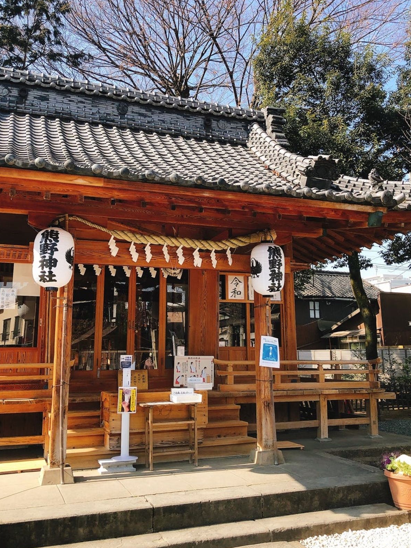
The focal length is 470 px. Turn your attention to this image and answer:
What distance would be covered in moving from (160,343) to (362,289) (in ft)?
30.7

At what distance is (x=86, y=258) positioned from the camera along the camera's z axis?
6.99m

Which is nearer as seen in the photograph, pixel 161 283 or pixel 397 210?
pixel 397 210

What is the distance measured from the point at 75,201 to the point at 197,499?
4.07 m

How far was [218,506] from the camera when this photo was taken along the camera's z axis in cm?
532

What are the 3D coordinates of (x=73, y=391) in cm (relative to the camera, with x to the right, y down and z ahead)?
(-232, 206, 831)

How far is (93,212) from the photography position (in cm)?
681

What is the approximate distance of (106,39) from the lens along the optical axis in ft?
67.4

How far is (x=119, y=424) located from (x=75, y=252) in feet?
8.78

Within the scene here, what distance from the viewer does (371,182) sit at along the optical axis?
731cm

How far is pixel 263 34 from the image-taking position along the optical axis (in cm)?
1738

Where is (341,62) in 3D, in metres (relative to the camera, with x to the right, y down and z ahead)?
(4.79, -7.45, 16.16)

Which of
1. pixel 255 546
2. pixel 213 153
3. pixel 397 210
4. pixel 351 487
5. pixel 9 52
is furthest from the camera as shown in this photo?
pixel 9 52

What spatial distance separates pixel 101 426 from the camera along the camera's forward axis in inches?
299

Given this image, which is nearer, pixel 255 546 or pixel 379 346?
pixel 255 546

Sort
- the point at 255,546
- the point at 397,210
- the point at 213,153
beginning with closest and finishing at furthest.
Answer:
the point at 255,546, the point at 397,210, the point at 213,153

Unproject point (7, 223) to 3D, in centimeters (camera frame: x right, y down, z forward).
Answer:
(-353, -90, 834)

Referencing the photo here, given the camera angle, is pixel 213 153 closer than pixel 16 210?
No

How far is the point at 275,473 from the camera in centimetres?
648

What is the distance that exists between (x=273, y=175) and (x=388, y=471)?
15.7ft

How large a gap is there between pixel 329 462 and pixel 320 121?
11.7m

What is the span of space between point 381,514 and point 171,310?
4.94 m

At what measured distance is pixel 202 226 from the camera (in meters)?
8.35
